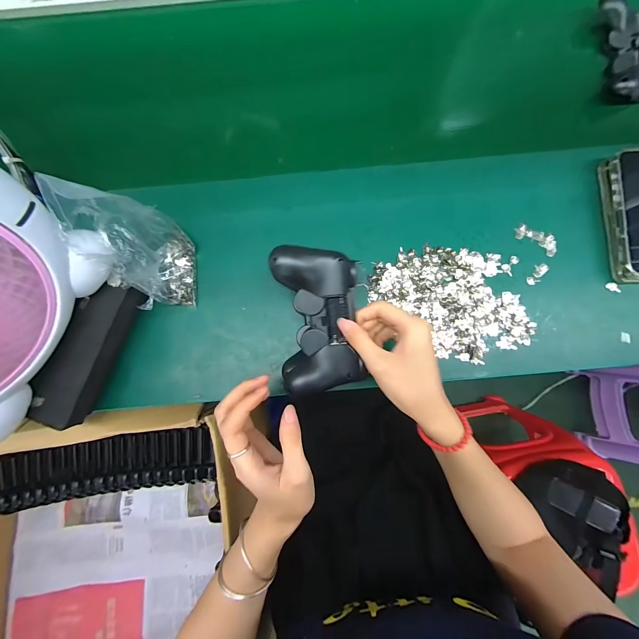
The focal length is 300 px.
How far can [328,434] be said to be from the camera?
19.48 inches

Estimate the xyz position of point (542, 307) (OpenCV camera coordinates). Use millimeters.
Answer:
(283, -15, 386)

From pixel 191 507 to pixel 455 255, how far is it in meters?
0.66

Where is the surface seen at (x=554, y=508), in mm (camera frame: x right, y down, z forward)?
(433, 348, 559)

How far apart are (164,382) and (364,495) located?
0.33m

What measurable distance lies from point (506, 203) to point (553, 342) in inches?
7.46

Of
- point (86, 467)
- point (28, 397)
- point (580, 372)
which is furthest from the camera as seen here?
point (580, 372)

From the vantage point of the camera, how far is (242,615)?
0.32 metres

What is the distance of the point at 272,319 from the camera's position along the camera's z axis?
1.268ft

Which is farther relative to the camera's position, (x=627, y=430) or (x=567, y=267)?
(x=627, y=430)

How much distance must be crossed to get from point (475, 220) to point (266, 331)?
0.31 metres

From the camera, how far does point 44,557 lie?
1.931 feet

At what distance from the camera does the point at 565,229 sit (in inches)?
15.80

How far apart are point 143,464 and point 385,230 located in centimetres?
56.3

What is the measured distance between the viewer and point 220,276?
0.40m

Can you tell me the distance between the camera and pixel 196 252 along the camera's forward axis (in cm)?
39.8

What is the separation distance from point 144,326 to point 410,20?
87.6 cm

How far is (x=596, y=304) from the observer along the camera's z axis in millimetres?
383

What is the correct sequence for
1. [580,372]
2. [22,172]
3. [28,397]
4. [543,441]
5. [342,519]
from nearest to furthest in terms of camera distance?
[28,397] → [22,172] → [342,519] → [543,441] → [580,372]

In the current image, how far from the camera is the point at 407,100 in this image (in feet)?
2.59

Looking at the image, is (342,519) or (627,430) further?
(627,430)

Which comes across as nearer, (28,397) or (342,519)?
(28,397)

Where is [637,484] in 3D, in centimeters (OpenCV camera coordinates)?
(114.2, 59.2, 109.0)
